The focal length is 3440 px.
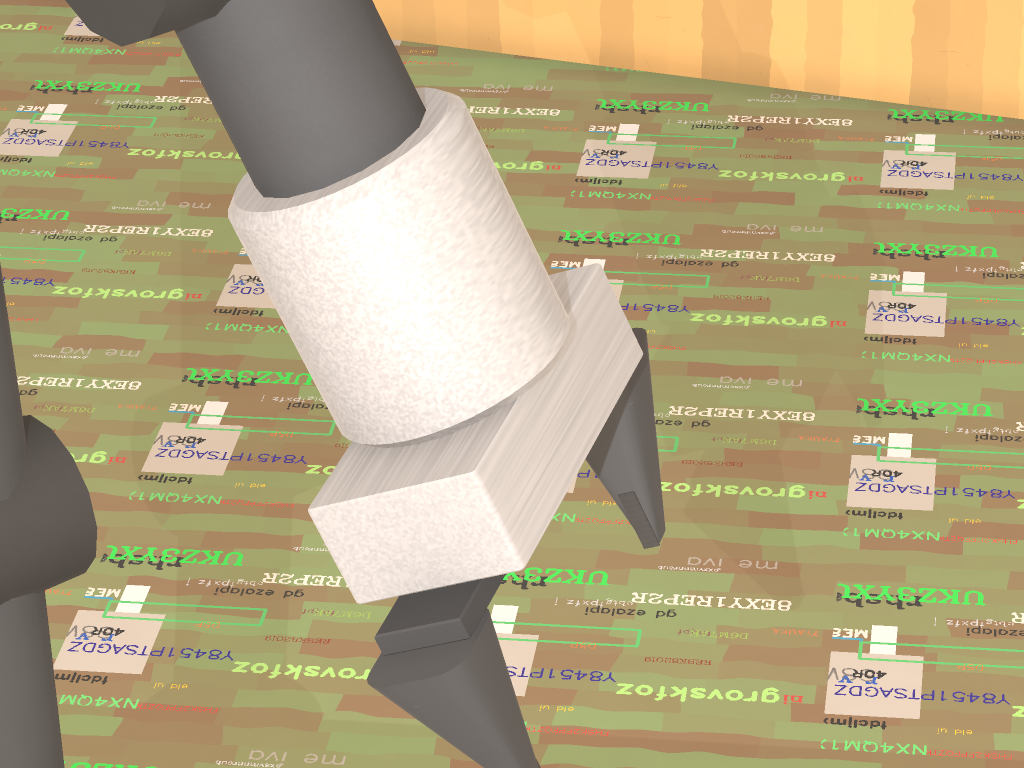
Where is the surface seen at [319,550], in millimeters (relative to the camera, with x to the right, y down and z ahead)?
(-156, 135, 2784)

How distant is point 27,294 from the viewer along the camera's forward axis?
3.185m

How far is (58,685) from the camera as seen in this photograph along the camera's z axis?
103.38 inches

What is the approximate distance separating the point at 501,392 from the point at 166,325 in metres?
2.339

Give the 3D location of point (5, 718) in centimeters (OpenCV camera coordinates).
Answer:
(-17.0, 11.2, 115.3)

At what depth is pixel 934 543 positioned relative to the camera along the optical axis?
2.768 metres

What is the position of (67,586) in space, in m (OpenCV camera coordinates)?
(-0.355, 0.162, 2.747)

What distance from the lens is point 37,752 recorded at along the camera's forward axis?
1.167 m

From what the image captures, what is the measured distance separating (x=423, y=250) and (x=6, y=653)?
39.8cm

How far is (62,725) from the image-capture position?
2579 mm

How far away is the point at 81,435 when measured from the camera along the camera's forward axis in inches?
116.37

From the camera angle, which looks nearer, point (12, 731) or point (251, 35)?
point (251, 35)

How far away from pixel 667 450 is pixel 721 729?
408 millimetres

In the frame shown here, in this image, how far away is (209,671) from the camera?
2637 mm

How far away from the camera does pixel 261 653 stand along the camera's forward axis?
2656 mm

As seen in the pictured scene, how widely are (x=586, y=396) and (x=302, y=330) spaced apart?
0.077 metres

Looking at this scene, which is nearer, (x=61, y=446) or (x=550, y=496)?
(x=550, y=496)

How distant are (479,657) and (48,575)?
1.217 feet

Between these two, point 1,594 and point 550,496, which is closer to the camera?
point 550,496

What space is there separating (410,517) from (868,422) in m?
2.164

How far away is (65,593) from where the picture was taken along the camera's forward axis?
2.738 metres
